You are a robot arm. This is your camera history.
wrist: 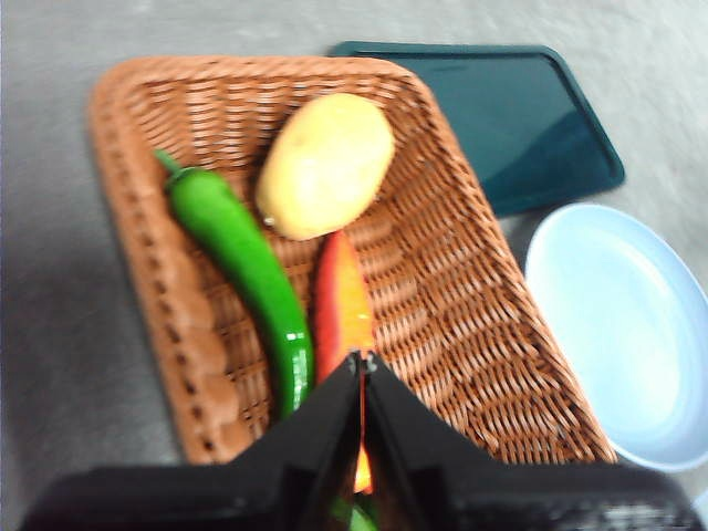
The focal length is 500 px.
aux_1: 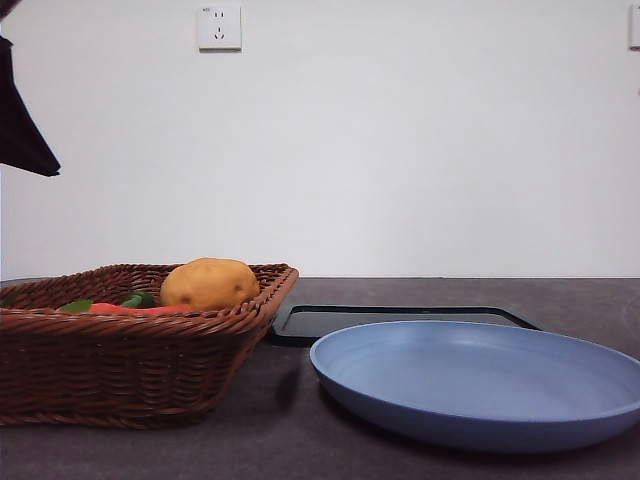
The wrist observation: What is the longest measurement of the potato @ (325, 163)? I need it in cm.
8.7

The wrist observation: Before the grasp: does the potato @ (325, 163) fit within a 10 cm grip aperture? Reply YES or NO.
YES.

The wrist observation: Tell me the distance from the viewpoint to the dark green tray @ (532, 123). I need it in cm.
44.4

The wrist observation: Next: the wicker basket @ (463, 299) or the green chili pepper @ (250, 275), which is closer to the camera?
green chili pepper

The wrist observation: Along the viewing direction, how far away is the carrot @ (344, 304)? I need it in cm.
26.1

